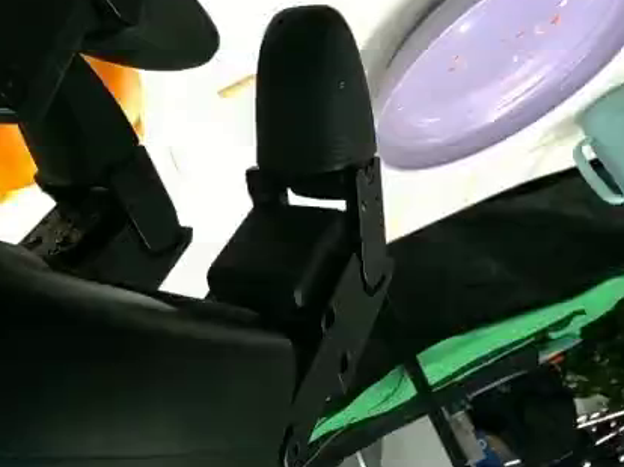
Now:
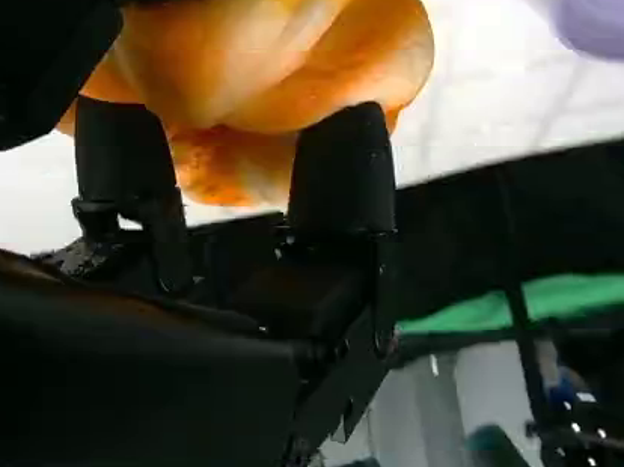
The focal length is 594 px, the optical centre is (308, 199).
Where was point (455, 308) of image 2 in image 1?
[366, 394]
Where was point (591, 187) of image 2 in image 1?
[447, 258]
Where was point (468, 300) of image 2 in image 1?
[374, 384]
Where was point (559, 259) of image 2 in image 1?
[439, 325]
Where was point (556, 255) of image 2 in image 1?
[436, 321]
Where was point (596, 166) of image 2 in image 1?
[446, 240]
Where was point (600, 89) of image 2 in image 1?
[424, 184]
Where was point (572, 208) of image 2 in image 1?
[437, 279]
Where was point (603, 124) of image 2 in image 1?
[436, 208]
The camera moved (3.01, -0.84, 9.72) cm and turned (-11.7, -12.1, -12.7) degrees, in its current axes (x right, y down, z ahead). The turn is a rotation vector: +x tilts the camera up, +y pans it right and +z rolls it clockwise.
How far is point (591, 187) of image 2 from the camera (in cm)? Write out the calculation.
Same point in image 1: (447, 258)
Lens distortion: small
With the camera's turn undone = (447, 258) rotated by (11.7, 12.1, 12.7) degrees = (582, 183)
Parallax in x = 582 − 591 = -9 px, too small to triangulate
Depth ≈ 84.7 cm
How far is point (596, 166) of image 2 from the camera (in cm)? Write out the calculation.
Same point in image 1: (446, 240)
Lens distortion: small
With the camera's turn undone = (446, 240) rotated by (11.7, 12.1, 12.7) degrees = (587, 164)
Parallax in x = 587 − 596 = -9 px, too small to triangulate
Depth ≈ 85.2 cm
